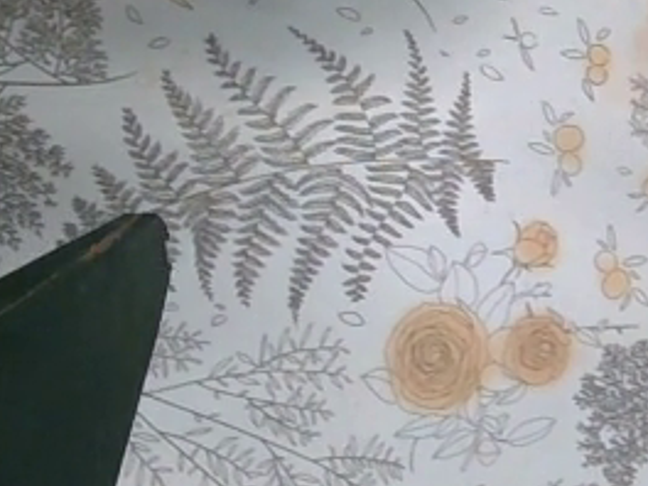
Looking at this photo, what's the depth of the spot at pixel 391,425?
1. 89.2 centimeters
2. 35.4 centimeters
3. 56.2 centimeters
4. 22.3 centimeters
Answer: 2. 35.4 centimeters
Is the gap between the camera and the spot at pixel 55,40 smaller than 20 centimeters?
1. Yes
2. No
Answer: 2. No
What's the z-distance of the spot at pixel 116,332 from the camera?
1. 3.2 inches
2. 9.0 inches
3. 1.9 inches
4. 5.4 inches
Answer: 4. 5.4 inches
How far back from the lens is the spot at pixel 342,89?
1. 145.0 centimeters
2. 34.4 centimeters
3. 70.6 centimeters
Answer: 2. 34.4 centimeters
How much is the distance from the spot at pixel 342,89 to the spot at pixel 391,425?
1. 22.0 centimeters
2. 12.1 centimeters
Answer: 2. 12.1 centimeters
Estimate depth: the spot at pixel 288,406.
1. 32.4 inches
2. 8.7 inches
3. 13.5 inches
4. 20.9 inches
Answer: 3. 13.5 inches
